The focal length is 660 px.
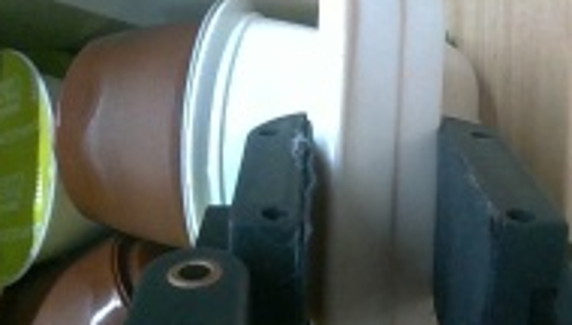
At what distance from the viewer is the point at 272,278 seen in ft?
0.24

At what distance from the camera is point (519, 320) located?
0.07 m

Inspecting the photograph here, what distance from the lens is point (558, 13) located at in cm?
13.6

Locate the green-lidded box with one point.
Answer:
(362, 61)

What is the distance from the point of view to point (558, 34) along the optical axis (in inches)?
5.32

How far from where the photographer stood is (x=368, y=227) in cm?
8.9

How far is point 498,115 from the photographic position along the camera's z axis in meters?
0.15

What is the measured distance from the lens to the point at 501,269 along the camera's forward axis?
0.07 m

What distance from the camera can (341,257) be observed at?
0.09 m
